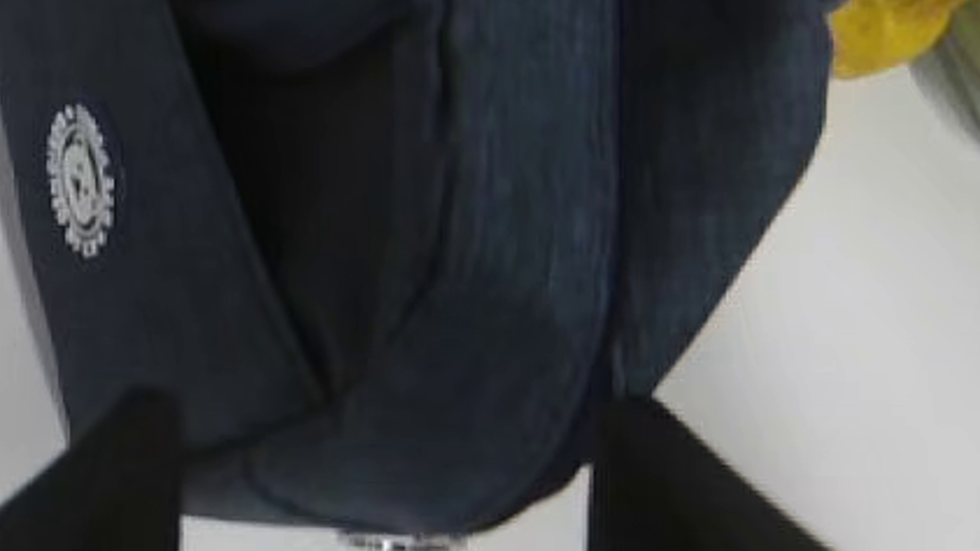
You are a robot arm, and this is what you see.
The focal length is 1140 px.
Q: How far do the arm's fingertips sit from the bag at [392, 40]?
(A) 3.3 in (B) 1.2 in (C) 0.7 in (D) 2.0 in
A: A
